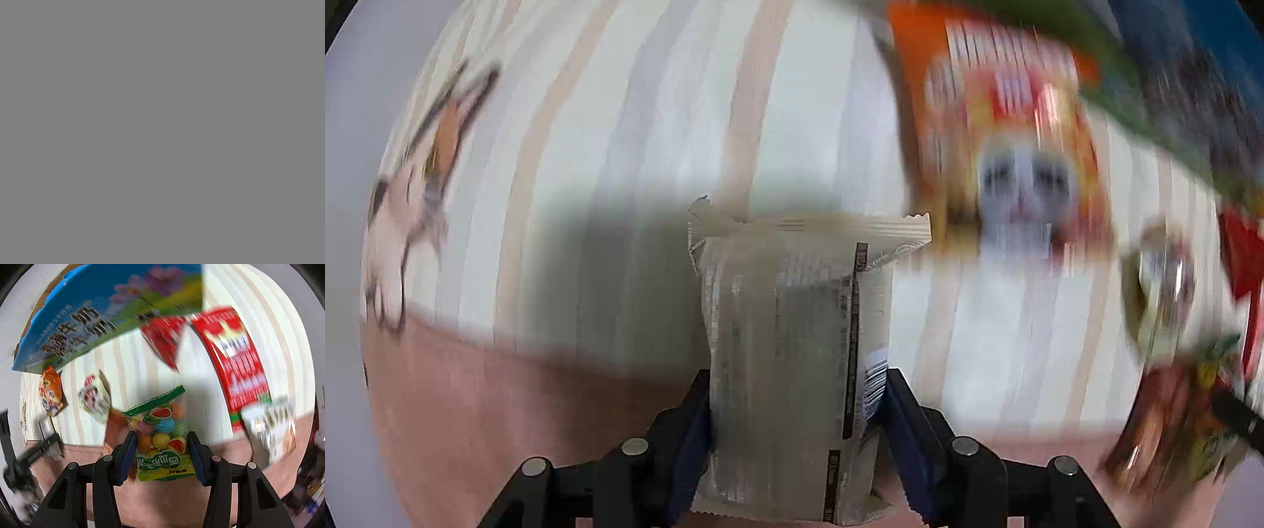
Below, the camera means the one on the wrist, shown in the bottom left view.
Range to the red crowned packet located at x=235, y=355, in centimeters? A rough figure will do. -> 12 centimeters
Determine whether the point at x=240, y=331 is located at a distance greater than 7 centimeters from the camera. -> yes
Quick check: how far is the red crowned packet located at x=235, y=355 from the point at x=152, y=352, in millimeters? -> 98 millimeters
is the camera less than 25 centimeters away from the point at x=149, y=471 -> yes
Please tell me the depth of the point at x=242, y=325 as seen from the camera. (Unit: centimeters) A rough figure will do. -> 11 centimeters
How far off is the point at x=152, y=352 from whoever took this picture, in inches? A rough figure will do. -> 6 inches
